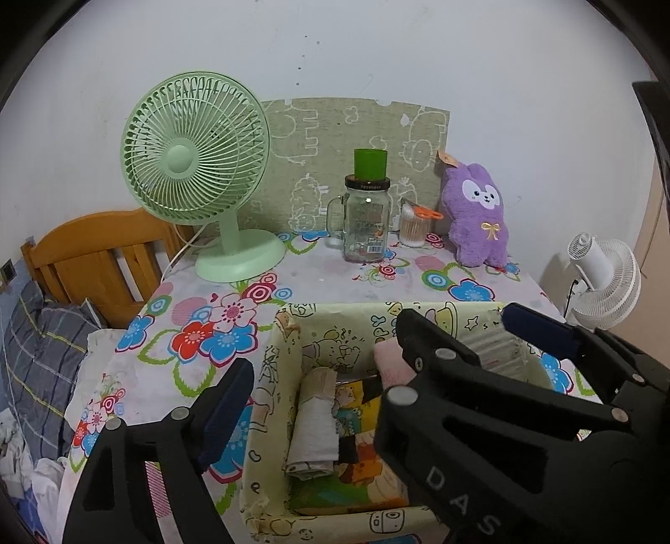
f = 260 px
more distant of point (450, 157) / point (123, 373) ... point (450, 157)
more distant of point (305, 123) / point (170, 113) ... point (305, 123)
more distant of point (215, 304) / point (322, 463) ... point (215, 304)
